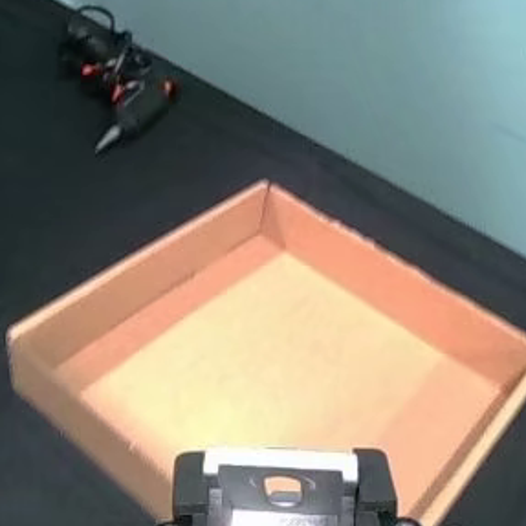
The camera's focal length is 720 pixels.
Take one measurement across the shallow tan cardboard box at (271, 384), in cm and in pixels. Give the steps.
True span ≈ 20.2 cm
Edge pixels: (96, 279), (458, 496)
Span in pixels = √((458 - 96)² + (496 - 279)²) = 422 px
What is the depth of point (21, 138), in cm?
54.0
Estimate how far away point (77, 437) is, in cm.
34.0
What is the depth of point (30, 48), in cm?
65.4
